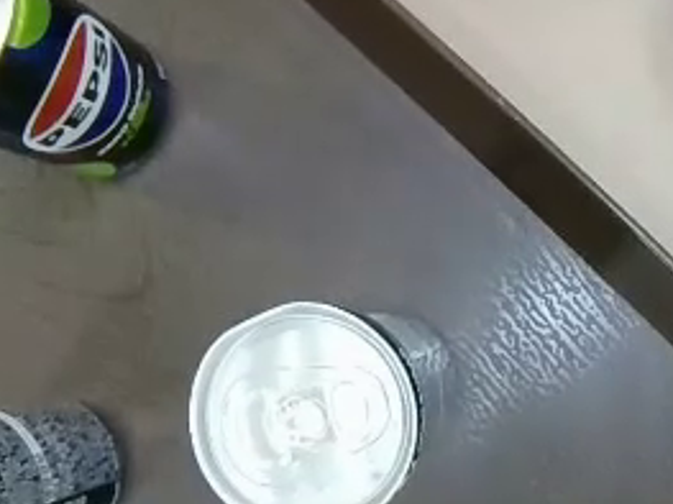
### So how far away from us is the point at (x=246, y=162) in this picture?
About 333 millimetres

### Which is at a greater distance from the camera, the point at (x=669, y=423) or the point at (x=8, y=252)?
The point at (x=8, y=252)

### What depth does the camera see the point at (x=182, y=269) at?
About 335 millimetres

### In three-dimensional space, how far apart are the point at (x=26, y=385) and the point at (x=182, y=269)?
About 79 millimetres

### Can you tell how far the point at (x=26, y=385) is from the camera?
About 347 millimetres

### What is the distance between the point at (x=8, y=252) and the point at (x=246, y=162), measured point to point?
About 103 millimetres

